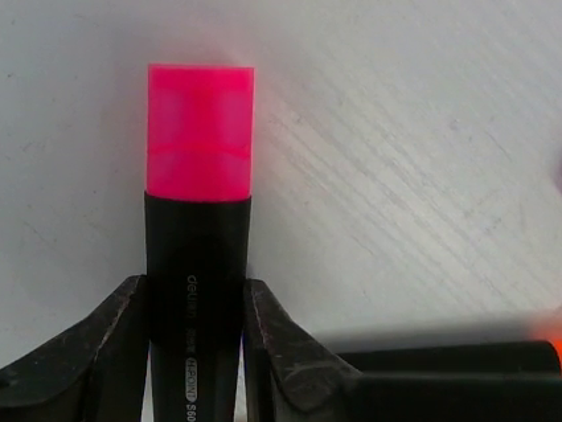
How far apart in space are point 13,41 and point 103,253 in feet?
0.20

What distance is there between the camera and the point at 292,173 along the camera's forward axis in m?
0.14

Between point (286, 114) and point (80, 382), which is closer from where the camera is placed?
point (80, 382)

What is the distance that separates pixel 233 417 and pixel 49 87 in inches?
4.27

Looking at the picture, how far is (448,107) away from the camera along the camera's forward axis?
0.479 feet

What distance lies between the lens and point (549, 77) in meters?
0.15

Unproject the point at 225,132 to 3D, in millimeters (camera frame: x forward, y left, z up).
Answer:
(126, 14, 19)

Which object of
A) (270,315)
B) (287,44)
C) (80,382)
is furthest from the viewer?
(287,44)

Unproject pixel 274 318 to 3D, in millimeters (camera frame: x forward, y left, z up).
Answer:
(110, 2, -23)

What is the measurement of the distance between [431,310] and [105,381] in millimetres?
103

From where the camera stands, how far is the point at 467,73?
144mm

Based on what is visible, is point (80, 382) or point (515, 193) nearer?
point (80, 382)

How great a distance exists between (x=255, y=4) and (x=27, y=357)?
0.10 meters

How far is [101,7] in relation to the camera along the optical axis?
0.13 m

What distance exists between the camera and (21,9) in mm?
128

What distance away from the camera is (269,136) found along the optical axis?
0.467ft

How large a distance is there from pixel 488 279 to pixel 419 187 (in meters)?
0.04

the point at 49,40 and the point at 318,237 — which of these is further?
the point at 318,237

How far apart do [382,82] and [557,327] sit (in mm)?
92

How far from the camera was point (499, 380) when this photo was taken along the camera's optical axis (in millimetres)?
36

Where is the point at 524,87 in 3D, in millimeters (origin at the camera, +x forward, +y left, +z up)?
(147, -64, 32)

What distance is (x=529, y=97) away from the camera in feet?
0.48

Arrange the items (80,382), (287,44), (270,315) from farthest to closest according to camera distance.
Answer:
(287,44) → (270,315) → (80,382)
